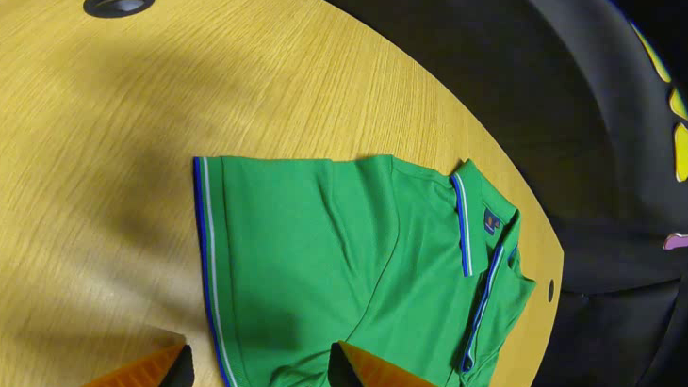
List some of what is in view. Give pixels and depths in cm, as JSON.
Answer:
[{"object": "collar", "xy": [475, 220], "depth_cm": 28.6}, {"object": "shirt", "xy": [385, 282], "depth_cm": 20.1}]

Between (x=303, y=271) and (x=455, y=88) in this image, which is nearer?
(x=303, y=271)

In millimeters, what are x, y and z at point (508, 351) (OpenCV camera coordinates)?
(252, 231, 325)

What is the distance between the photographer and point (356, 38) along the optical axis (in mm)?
267

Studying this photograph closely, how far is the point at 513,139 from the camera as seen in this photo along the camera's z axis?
15.40 inches

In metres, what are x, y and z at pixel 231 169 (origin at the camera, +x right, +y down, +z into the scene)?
(-0.060, -0.016, 0.154)

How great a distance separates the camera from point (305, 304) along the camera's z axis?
160 mm

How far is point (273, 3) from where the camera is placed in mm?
217

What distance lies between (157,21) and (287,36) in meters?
0.10

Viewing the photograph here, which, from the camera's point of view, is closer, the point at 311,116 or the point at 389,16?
the point at 311,116

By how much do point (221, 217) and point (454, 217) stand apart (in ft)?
0.69

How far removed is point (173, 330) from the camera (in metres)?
0.11

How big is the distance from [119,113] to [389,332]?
0.772 ft

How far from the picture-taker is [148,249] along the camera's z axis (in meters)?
0.12

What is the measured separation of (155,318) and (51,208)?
8.2cm

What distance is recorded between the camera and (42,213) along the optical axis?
0.09m

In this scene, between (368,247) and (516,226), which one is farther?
(516,226)

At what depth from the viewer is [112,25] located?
0.418 feet
